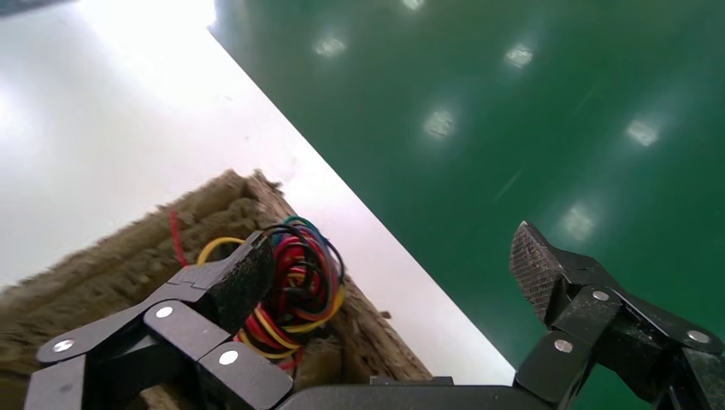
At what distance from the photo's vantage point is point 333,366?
18.9 centimetres

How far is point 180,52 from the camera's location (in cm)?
62.6

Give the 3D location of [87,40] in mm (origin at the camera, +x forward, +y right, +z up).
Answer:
(643, -483, 294)

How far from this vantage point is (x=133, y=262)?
189mm

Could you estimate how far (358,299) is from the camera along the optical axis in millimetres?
186

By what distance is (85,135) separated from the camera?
0.54 meters

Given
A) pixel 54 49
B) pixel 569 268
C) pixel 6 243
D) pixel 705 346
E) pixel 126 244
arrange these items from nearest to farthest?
pixel 705 346 < pixel 569 268 < pixel 126 244 < pixel 6 243 < pixel 54 49

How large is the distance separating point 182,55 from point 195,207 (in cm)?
54.1

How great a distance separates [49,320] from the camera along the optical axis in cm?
17.5

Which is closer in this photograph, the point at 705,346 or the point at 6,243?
the point at 705,346

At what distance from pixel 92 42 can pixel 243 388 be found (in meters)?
0.80

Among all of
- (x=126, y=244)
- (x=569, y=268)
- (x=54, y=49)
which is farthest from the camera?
(x=54, y=49)

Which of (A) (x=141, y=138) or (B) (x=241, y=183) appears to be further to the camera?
(A) (x=141, y=138)

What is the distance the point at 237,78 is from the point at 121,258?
1.572 feet

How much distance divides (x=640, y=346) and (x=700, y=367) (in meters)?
0.01

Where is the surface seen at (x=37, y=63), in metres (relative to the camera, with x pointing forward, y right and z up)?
(0.614, -0.545, 0.242)

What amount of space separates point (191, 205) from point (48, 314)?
0.264 feet

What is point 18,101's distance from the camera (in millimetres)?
572

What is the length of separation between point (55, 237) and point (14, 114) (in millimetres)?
253

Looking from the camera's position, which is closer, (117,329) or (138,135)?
(117,329)

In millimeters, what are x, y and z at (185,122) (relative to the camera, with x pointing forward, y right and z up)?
(549, -266, 128)

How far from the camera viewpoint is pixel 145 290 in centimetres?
19.5

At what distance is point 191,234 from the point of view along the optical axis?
0.655 feet
